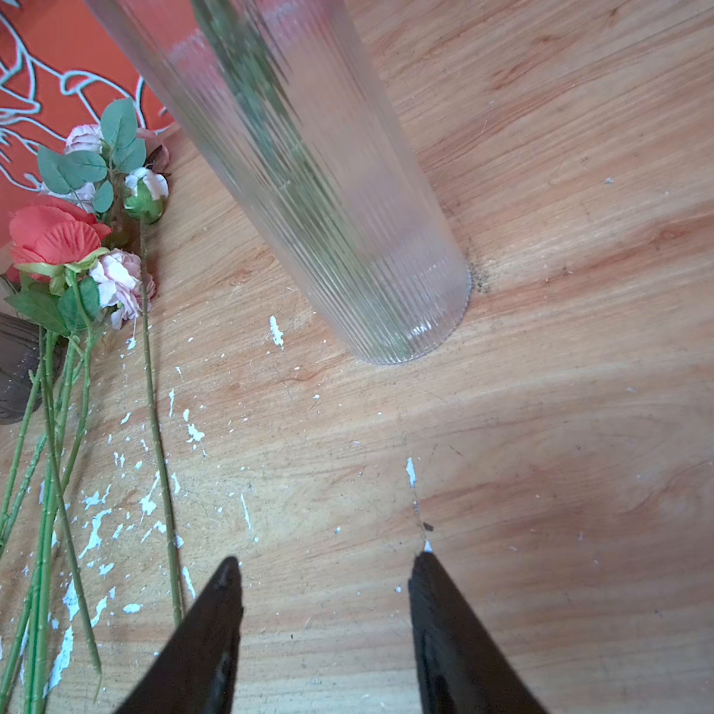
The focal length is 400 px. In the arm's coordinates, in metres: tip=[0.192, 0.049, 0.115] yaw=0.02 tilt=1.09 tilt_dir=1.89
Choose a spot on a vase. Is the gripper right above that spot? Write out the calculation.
Vase: at (260, 75)
Where the gripper would land: (446, 584)
Offset right in the image ≈ 0.003 m
Offset up in the image ≈ 0.130 m
Image right, in the arm's axes = (cos(yaw), sin(yaw)) = (cos(0.02), sin(0.02)) = (1.000, 0.020)
Image up, in the arm's axes = (-sin(yaw), cos(yaw)) = (-0.020, 1.000)
Move = offset right × image right + offset up × image up = 0.003 × (1.000, 0.020) + 0.130 × (-0.020, 1.000) = (0.000, 0.130) m
Target = tip + move = (0.192, 0.049) + (0.000, 0.130) = (0.192, 0.179) m
Length of the move = √(0.000² + 0.130²) = 0.130 m
Lined up (within 0.02 m)? 0.130 ≥ 0.02, so no
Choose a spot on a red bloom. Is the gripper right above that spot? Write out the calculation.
Red bloom: at (54, 231)
Where the gripper would land: (446, 584)
Offset right in the image ≈ -0.281 m
Offset up in the image ≈ 0.261 m
Image right, in the arm's axes = (cos(yaw), sin(yaw)) = (cos(0.02), sin(0.02)) = (1.000, 0.020)
Image up, in the arm's axes = (-sin(yaw), cos(yaw)) = (-0.020, 1.000)
Move = offset right × image right + offset up × image up = -0.281 × (1.000, 0.020) + 0.261 × (-0.020, 1.000) = (-0.286, 0.255) m
Target = tip + move = (0.192, 0.049) + (-0.286, 0.255) = (-0.094, 0.304) m
Length of the move = √((-0.286)² + 0.255²) = 0.383 m
Lined up (within 0.02 m)? 0.383 ≥ 0.02, so no
